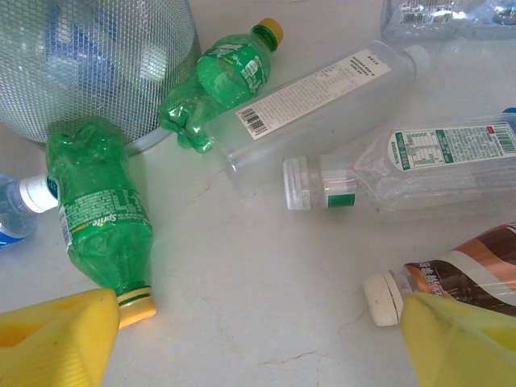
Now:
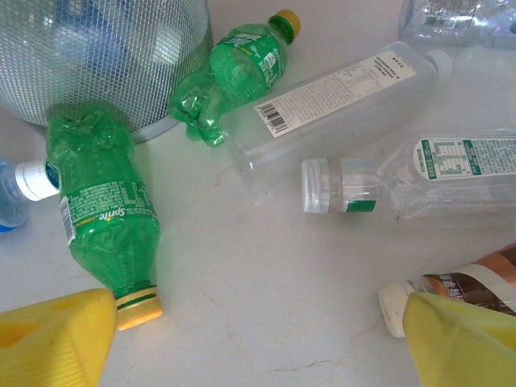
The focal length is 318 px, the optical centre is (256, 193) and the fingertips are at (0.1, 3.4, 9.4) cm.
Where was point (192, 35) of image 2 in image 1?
[177, 50]
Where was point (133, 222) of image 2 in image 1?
[125, 227]
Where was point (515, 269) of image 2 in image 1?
[490, 254]
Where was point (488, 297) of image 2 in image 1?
[464, 281]
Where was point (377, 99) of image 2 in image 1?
[353, 97]
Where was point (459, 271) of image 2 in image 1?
[438, 258]
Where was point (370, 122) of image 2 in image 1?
[350, 119]
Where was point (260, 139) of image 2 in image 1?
[242, 142]
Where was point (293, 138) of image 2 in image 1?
[272, 139]
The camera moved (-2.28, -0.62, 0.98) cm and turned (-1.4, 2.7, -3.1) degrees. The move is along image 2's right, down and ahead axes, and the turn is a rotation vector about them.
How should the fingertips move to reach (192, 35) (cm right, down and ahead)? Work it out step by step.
Same point in image 1: (177, 50)
Lens distortion: small
Corrected for the turn = (177, 50) rotated by (1.4, -2.7, 3.1) degrees = (168, 34)
Shift in x = 168 - 192 = -24 px
Pixels from centre = 168 - 256 = -88 px
Depth = (focal length * move right - pixels from centre * move ahead) / shift = (318 * (-2.28) - (-88) * 0.98) / (-24) = (-725.04 - (-86.24)) / (-24) = -638.8 / (-24) = 26.6 cm
Right of the camera = (x - centre x) * depth / focal length = (192 - 256) * 26.6 / 318 = -5.4 cm
Down from the camera = (y - centre y) * depth / focal length = (35 - 193) * 26.6 / 318 = -13.2 cm
From the fingertips = (right, down, depth) - fingertips = (-5.4, -13.2, 26.6) - (0.1, 3.4, 9.4) = (-5.5, -16.6, 17.2) cm
Between the fingers? no
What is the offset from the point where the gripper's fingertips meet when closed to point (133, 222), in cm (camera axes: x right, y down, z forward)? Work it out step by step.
Same point in image 1: (125, 227)
Lens distortion: small
Corrected for the turn = (125, 227) rotated by (1.4, -2.7, 3.1) degrees = (106, 212)
Shift in x = 106 - 133 = -27 px
Pixels from centre = 106 - 256 = -150 px
Depth = (focal length * move right - pixels from centre * move ahead) / shift = (318 * (-2.28) - (-150) * 0.98) / (-27) = (-725.04 - (-147)) / (-27) = -578.04 / (-27) = 21.4 cm
Right of the camera = (x - centre x) * depth / focal length = (133 - 256) * 21.4 / 318 = -8.3 cm
Down from the camera = (y - centre y) * depth / focal length = (222 - 193) * 21.4 / 318 = 2.0 cm
From the fingertips = (right, down, depth) - fingertips = (-8.3, 2.0, 21.4) - (0.1, 3.4, 9.4) = (-8.4, -1.4, 12.0) cm
Between the fingers? no
